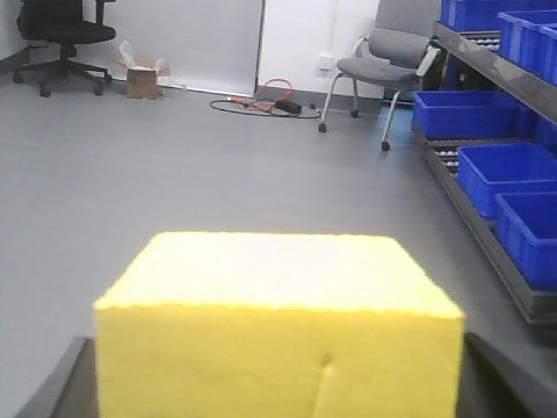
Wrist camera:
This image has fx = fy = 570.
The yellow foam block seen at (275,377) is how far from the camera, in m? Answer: 0.08 m
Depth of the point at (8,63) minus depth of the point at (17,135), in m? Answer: 0.79 m
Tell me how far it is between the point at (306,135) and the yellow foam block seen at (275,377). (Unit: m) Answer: 3.26 m
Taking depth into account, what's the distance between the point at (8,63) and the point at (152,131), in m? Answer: 1.25 m
